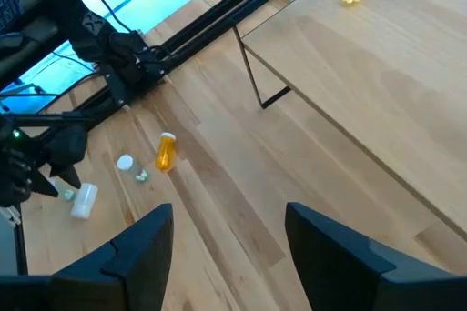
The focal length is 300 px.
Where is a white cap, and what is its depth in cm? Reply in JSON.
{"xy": [126, 160], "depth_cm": 48.4}
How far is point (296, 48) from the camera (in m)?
0.343
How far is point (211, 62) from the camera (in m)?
0.605
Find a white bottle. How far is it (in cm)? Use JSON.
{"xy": [86, 196], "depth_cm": 53.5}
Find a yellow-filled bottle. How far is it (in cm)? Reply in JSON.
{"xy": [167, 151], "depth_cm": 52.4}
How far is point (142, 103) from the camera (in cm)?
62.6
